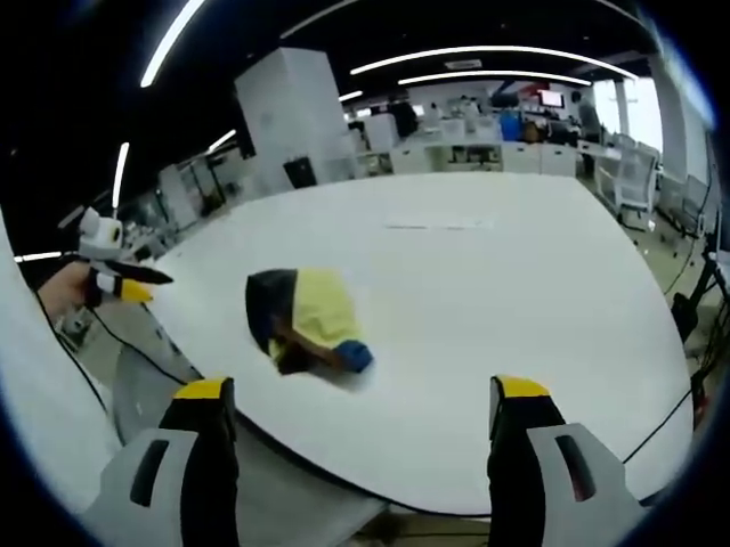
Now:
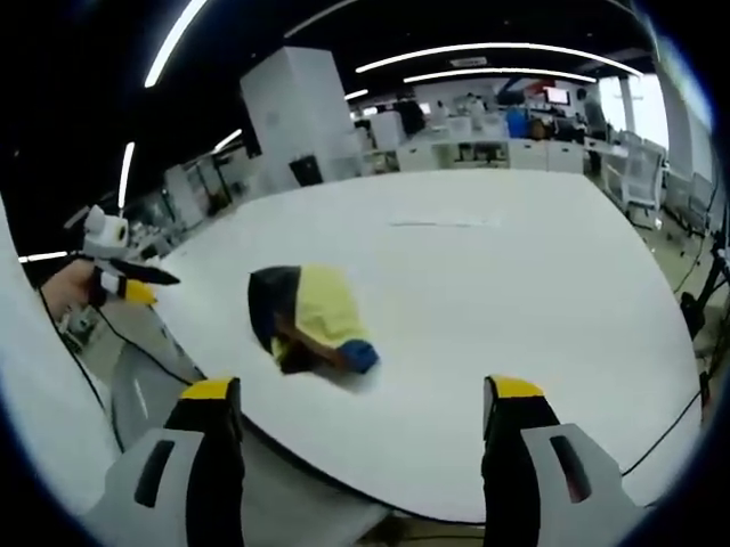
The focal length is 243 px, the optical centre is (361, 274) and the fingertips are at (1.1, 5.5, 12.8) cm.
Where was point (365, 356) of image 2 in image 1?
[360, 356]
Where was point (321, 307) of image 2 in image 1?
[317, 308]
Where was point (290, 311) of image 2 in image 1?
[287, 314]
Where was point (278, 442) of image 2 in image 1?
[277, 440]
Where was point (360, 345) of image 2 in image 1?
[355, 345]
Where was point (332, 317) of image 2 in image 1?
[328, 318]
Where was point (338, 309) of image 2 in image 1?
[334, 310]
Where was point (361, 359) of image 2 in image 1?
[356, 359]
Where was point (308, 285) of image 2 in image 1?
[305, 287]
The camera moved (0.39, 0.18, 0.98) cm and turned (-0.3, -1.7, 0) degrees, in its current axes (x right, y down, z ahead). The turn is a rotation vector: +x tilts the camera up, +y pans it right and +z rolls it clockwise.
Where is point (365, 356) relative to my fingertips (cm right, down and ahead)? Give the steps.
Same point in image 1: (360, 356)
Lens distortion: small
Without the rotation = (360, 356) rotated by (0.3, 1.7, 0) degrees = (367, 355)
Parallax in x = 367 - 365 = 2 px, too small to triangulate
Depth by eye ≈ 29.4 cm
Right of the camera ≈ 0.6 cm
Down from the camera ≈ 10.3 cm
Offset = (right, down, depth) - fingertips = (0.6, 10.3, 29.4) - (1.1, 5.5, 12.8) = (-0.5, 4.8, 16.6) cm
Would closing now pinch that exact spot? no
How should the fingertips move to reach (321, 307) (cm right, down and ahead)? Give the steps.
Same point in image 1: (317, 308)
Lens distortion: small
Without the rotation = (317, 308) rotated by (0.3, 1.7, 0) degrees = (324, 307)
Parallax in x = 324 - 321 = 3 px, too small to triangulate
Depth by eye ≈ 35.6 cm
Right of the camera = (x - centre x) × depth / focal length = (321 - 361) × 35.6 / 243 = -5.9 cm
Down from the camera = (y - centre y) × depth / focal length = (307 - 274) × 35.6 / 243 = 4.8 cm
Offset = (right, down, depth) - fingertips = (-5.9, 4.8, 35.6) - (1.1, 5.5, 12.8) = (-7.0, -0.7, 22.8) cm
Would closing now pinch that exact spot? no
